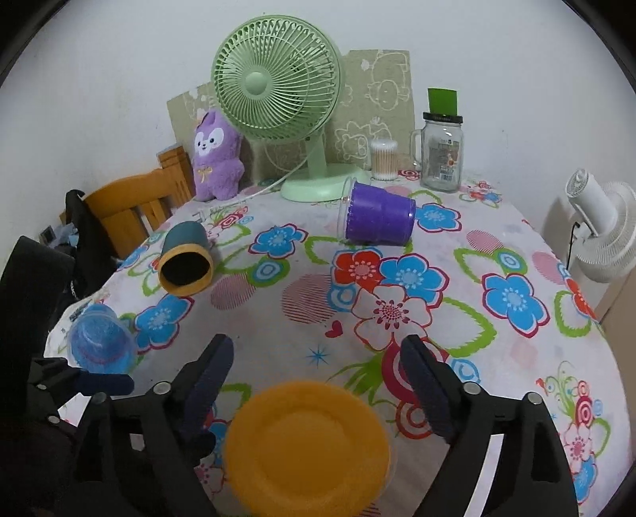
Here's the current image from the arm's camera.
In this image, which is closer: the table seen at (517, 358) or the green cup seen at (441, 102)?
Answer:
That would be the table.
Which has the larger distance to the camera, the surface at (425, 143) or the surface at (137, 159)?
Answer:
I'd go with the surface at (137, 159).
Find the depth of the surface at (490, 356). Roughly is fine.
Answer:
15 centimeters, roughly.
